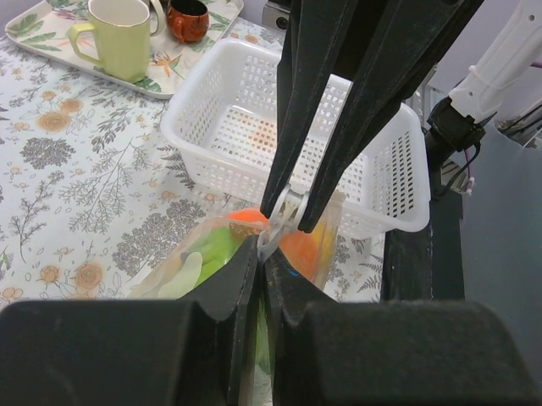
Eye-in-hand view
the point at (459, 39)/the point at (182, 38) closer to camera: the point at (182, 38)
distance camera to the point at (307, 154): 56.7 cm
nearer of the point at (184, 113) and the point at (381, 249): the point at (184, 113)
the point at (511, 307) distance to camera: 50.3 cm
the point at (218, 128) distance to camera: 54.6 cm
